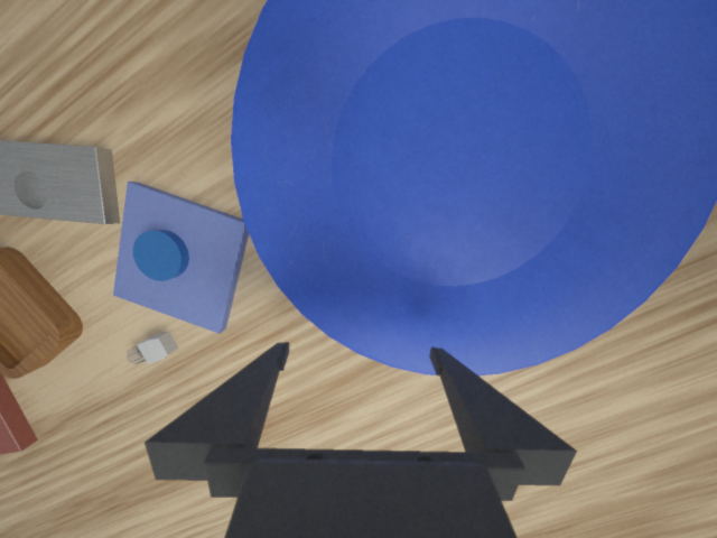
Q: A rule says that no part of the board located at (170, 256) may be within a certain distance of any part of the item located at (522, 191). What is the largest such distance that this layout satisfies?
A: Around 1.3 cm.
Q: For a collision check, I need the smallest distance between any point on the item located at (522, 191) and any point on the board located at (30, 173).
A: Around 9.4 cm.
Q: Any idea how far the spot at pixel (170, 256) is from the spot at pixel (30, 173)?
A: Around 11.3 cm.
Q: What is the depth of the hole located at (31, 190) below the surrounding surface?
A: Around 0.5 cm.
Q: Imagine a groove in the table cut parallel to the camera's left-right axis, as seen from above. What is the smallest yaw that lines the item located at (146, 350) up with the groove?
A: Around 22 deg.
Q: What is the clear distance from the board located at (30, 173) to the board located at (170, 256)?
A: Around 0.9 cm.
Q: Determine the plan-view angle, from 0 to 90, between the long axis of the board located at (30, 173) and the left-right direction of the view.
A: Around 4 deg.
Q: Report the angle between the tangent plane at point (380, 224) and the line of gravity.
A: Around 90 deg.
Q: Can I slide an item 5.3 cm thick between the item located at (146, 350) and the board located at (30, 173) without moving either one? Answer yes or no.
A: Yes.
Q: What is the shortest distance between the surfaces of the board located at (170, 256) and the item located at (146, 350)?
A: Around 1.7 cm.
